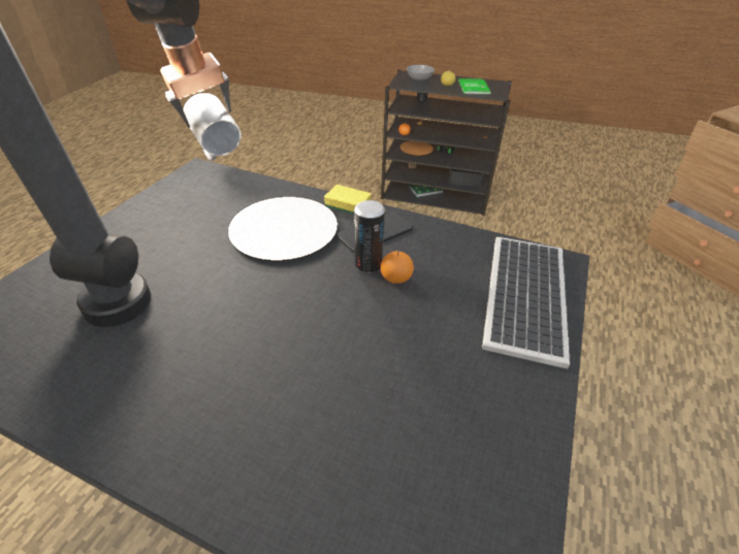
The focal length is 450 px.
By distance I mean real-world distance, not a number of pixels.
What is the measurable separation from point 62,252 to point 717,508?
185.3cm

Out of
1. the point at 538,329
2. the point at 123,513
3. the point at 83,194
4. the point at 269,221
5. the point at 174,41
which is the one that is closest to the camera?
the point at 83,194

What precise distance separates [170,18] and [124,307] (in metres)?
0.50

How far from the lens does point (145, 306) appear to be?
0.77 m

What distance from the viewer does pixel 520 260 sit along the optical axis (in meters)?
0.87

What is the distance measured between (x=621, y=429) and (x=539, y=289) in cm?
109.8

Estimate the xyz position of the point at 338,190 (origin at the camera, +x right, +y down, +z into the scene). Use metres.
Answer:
(-0.071, -0.201, 1.030)

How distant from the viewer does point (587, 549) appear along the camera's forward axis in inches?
51.64

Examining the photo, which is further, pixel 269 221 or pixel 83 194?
pixel 269 221

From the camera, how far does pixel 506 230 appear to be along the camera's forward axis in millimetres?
2481

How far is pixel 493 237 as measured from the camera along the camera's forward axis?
0.95 meters

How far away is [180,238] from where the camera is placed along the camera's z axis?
3.043ft

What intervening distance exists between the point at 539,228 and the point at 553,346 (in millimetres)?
1941

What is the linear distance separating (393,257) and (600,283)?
1.73 m

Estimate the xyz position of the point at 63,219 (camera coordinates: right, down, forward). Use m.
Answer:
(-0.423, -0.081, 0.618)

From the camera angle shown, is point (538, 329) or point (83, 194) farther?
point (538, 329)

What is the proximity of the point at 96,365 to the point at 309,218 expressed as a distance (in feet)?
1.61

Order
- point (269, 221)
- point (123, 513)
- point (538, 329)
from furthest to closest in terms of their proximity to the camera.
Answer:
point (123, 513) > point (269, 221) > point (538, 329)

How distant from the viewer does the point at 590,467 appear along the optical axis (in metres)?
1.49

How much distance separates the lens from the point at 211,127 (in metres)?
1.06

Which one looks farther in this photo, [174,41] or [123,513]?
[123,513]

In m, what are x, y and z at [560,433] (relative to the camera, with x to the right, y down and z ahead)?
(0.261, 0.212, 0.619)

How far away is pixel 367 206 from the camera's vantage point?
0.79m
